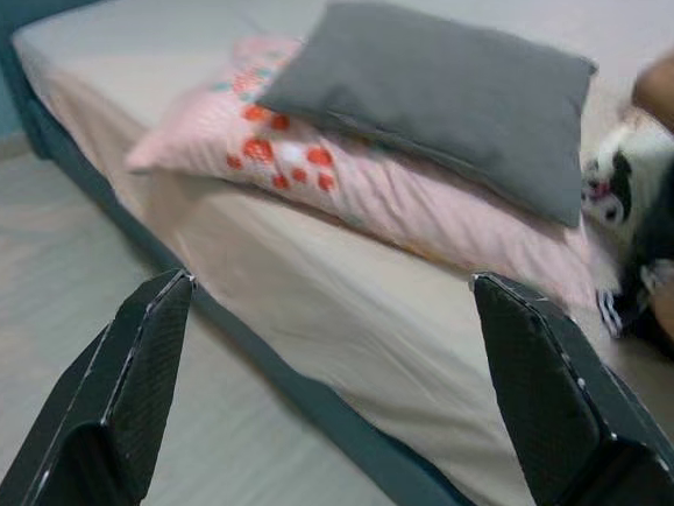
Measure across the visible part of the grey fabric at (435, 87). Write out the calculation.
Physical span ≈ 34.1 cm
Opposite edges: (310, 38), (578, 143)
Span in pixels = sqrt((578 - 310)^2 + (143 - 38)^2) = 288 px
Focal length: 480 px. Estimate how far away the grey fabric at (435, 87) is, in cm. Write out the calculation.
Distance = focal length * physical span / span in pixels = 480 * 34.1 / 288 = 56.8 cm
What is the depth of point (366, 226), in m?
0.60
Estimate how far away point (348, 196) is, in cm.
58.6
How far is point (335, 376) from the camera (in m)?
0.66
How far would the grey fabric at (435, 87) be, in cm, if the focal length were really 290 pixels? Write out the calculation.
Distance = focal length * physical span / span in pixels = 290 * 34.1 / 288 = 34.3 cm
